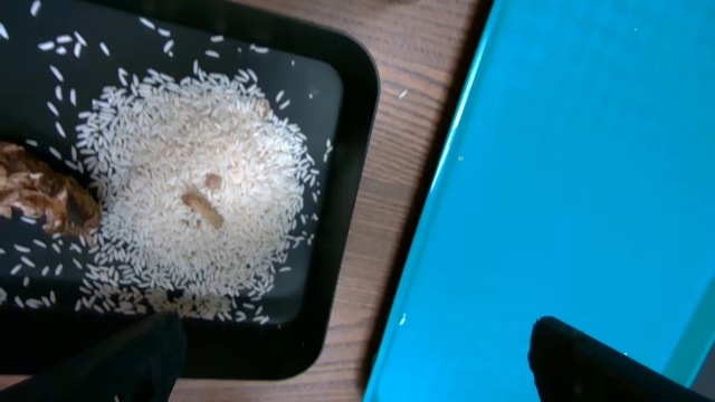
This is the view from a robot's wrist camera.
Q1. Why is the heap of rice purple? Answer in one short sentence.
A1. The heap of rice isn't purple; it is whitish.

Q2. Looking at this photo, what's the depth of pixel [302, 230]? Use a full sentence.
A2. In this image, the depth of pixel [302, 230] is roughly 22.3 centimeters.

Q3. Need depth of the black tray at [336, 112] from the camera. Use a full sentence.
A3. The black tray at [336, 112] lies at roughly 20.9 centimeters from the camera.

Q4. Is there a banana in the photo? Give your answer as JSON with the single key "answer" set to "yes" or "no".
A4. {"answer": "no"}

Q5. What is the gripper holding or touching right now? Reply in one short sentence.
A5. The gripper doesn't appear to be holding anything.

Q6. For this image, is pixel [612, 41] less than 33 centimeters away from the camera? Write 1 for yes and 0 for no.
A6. 1

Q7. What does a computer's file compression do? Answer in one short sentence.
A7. It makes files take up less storage space.

